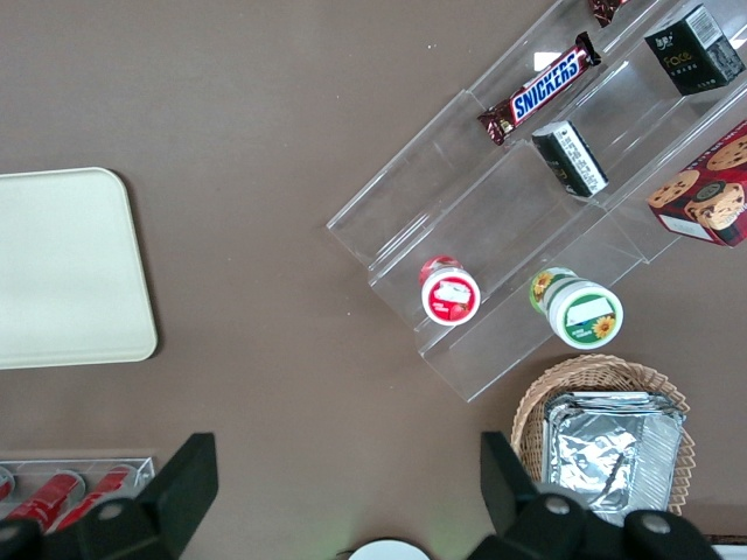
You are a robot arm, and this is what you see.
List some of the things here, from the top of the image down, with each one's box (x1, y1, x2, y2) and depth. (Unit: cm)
clear plastic bin: [328, 0, 747, 400]; 57.8 cm
chocolate bar: [477, 33, 601, 145]; 48.9 cm
small black box: [532, 121, 608, 197]; 42.2 cm
white round object: [421, 267, 481, 327]; 38.7 cm
white round object: [547, 281, 623, 350]; 35.4 cm
round wicker basket: [511, 355, 694, 514]; 62.6 cm

